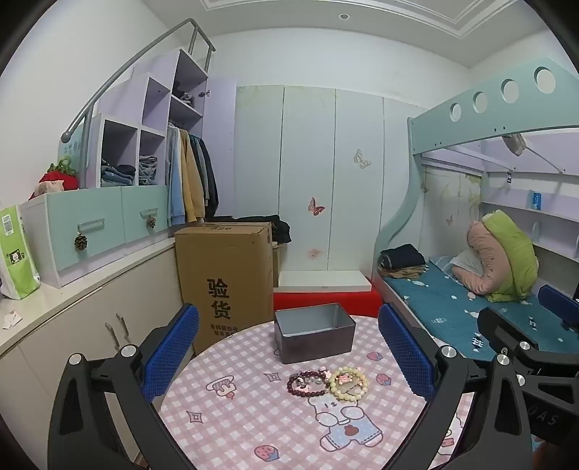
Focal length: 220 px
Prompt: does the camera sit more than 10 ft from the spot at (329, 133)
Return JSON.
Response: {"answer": false}

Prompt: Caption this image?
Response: Gripper facing a bedroom table

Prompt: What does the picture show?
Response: Dark gripper arms with blue pads face a pink checkered tablecloth holding a gray bin and two beaded loops, in a bedroom with a cardboard box, hanging clothes and a bed.

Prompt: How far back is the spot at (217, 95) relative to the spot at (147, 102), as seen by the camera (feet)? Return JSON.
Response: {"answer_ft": 1.5}

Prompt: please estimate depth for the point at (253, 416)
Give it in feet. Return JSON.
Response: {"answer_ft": 0.8}

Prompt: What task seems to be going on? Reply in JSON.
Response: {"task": "handling beaded loops and a gray bin on a table"}

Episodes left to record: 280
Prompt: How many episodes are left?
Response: 280 episodes

